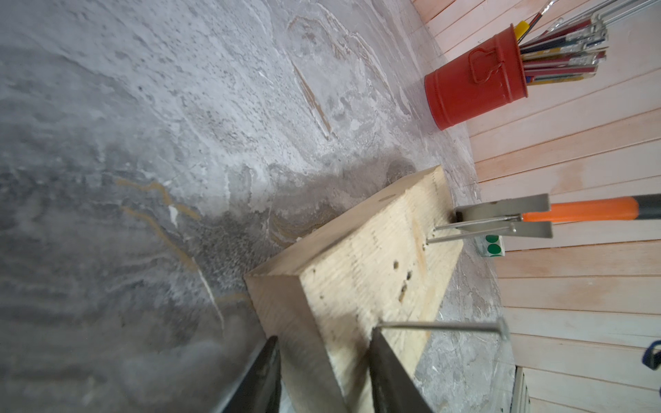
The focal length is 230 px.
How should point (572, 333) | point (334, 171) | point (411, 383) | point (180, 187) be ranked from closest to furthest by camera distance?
point (411, 383) → point (180, 187) → point (334, 171) → point (572, 333)

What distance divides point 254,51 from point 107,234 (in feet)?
0.364

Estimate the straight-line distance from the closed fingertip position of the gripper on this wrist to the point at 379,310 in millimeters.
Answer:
28

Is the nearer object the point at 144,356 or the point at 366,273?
the point at 144,356

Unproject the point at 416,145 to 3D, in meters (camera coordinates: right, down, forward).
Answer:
(0.116, -0.078, 0.293)

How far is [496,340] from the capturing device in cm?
43.5

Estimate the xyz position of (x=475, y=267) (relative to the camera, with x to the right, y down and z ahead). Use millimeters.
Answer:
(267, 94, 407)

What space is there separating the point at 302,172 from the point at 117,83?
86 millimetres

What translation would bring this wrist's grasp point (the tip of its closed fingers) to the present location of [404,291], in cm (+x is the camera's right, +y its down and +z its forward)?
(4.3, -1.0, 2.9)

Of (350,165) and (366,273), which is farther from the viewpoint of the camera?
(350,165)

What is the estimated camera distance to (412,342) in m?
0.119

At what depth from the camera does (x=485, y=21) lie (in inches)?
18.69

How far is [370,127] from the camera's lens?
21.2cm

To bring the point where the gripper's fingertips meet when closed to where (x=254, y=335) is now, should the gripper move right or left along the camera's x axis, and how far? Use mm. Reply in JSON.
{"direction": "left", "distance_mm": 31}

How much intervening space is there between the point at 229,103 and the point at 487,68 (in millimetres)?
353

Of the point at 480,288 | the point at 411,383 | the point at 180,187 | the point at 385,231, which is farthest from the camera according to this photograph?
the point at 480,288

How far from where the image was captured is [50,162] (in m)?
0.067

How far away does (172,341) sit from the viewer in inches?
3.18

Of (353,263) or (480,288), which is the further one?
(480,288)

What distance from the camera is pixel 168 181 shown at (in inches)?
3.48

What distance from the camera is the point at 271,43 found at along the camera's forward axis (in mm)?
139

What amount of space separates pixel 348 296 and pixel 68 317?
0.086 m

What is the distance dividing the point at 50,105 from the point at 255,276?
8.1cm

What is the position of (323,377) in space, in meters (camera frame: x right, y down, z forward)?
(0.000, 0.056, 0.083)

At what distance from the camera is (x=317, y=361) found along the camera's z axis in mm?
84

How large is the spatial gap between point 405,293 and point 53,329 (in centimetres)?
13.2

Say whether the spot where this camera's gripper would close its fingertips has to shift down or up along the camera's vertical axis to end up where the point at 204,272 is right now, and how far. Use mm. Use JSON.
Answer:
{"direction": "up", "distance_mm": 28}
